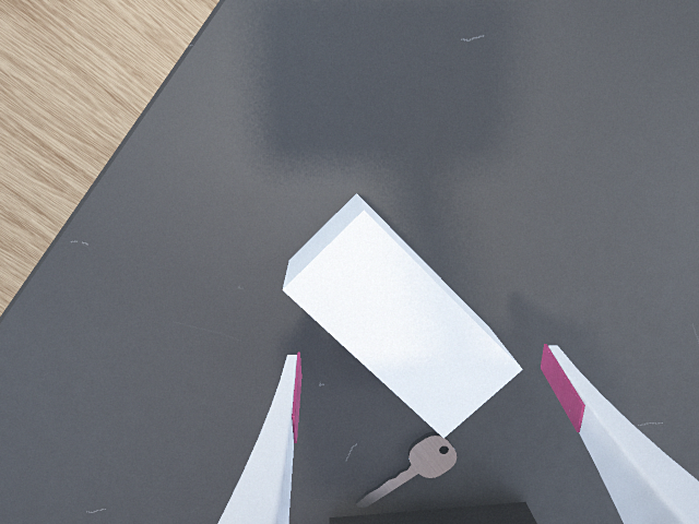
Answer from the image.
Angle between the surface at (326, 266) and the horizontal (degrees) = 0
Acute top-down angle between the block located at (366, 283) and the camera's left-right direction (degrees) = 45
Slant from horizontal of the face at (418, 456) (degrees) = 0
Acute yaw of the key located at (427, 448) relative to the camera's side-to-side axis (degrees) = 36
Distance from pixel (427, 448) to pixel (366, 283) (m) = 0.094
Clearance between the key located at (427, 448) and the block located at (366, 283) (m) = 0.021
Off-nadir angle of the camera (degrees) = 15
